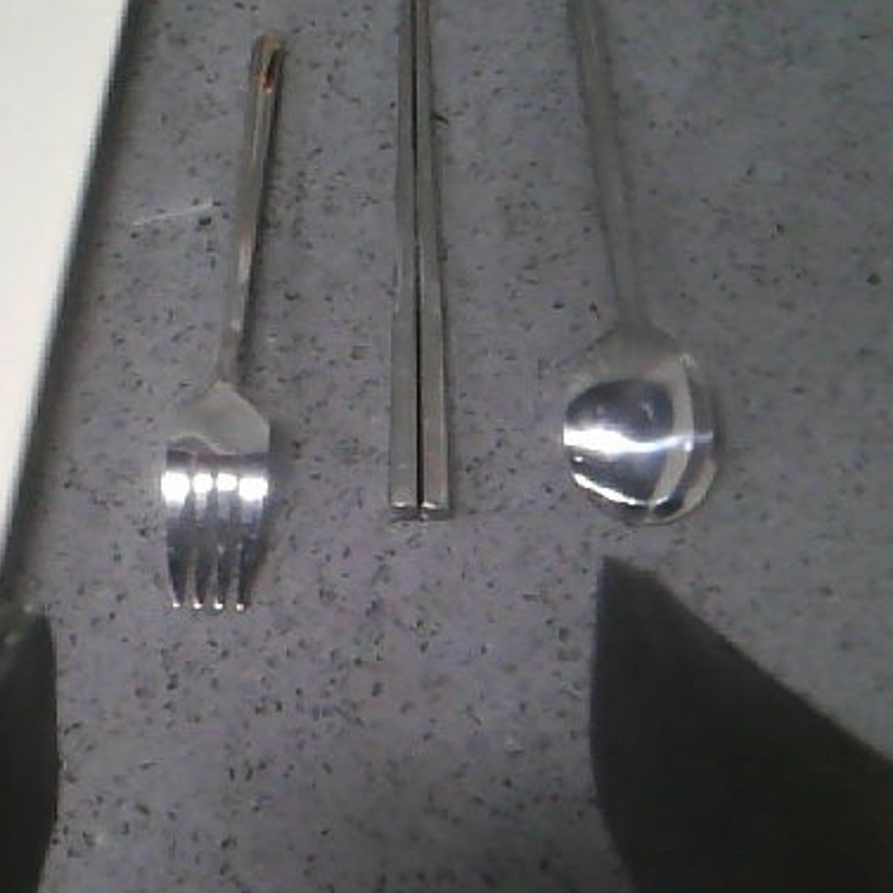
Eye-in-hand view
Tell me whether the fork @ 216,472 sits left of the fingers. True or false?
True.

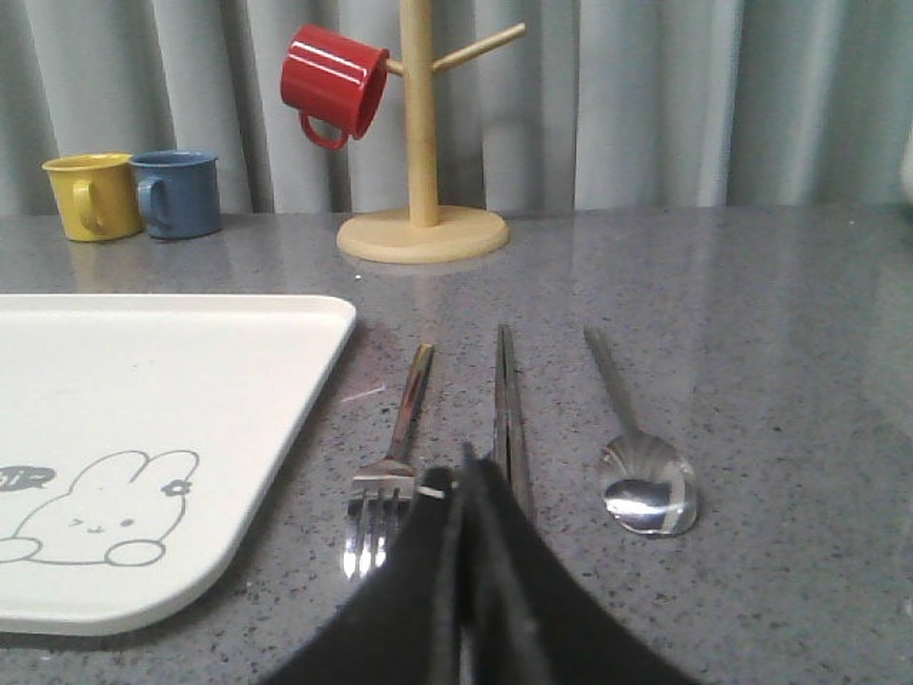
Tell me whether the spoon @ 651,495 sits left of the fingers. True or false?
False.

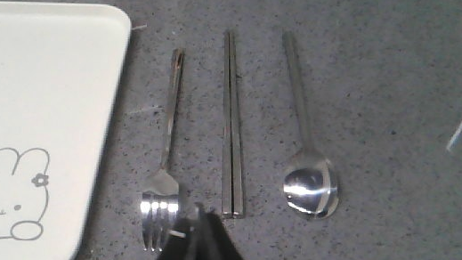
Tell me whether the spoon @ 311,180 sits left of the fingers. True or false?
False.

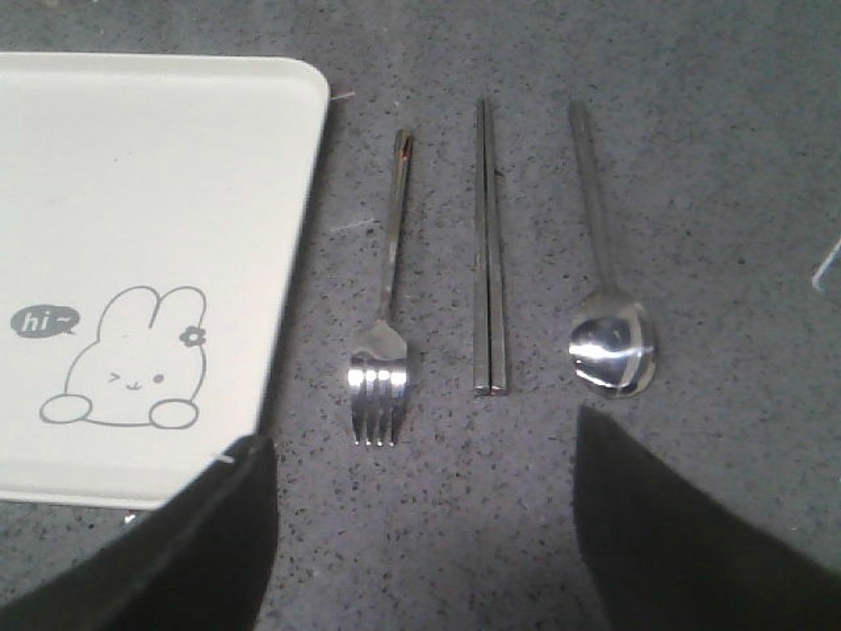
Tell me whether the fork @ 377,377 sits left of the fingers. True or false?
True.

